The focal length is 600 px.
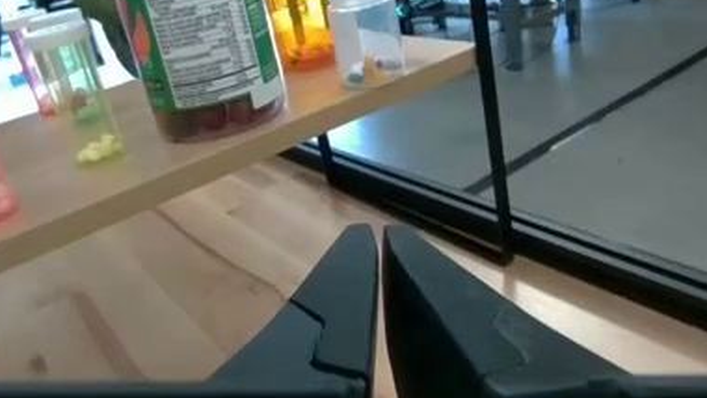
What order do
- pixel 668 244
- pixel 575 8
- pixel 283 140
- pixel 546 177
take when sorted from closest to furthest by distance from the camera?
pixel 283 140, pixel 668 244, pixel 546 177, pixel 575 8

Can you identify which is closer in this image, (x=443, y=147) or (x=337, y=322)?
(x=337, y=322)

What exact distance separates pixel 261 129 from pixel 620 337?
20.9 centimetres

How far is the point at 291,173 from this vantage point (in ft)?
1.899

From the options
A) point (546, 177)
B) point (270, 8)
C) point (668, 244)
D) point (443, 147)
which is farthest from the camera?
point (443, 147)

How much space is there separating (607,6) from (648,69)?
1.447 metres

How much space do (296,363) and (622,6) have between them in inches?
184.06

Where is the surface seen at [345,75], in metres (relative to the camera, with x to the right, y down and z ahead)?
(-0.005, -0.064, 0.307)

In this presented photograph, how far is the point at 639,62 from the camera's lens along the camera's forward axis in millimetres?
3098

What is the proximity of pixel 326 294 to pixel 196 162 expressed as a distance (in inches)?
7.19

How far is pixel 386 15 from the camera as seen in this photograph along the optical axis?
29.5 centimetres

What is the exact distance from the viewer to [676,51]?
10.375ft

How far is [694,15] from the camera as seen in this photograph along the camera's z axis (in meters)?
3.632

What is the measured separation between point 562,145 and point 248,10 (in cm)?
235.5

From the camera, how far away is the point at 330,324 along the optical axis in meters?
0.070

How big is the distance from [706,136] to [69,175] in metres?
2.491

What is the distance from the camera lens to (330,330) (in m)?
0.068

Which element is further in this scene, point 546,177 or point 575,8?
point 575,8

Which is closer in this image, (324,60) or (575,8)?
(324,60)

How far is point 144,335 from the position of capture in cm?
39.2

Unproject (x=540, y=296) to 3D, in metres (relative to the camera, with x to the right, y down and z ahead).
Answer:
(0.107, 0.055, 0.355)

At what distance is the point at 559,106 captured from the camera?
2.777 metres

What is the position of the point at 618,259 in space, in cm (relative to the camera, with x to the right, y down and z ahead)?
(15.2, 3.4, 35.5)
